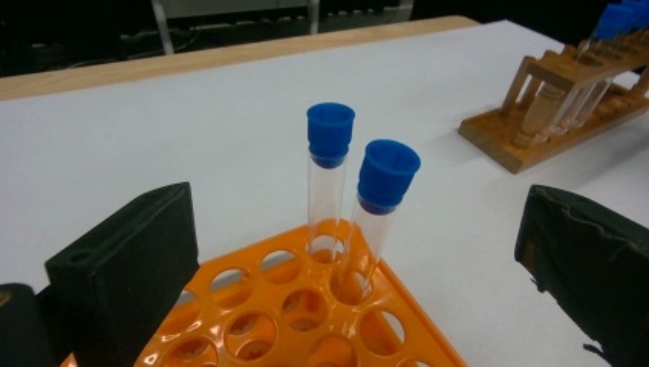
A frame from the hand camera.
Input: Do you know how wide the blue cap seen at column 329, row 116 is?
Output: 1.5 cm.
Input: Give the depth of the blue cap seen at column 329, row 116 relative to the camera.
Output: 11.6 cm.
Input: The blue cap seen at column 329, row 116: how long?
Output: 2.3 cm.
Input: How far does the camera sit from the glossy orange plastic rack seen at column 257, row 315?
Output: 13.3 cm.
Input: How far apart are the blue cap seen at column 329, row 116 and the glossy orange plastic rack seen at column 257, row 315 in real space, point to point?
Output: 8.3 cm.
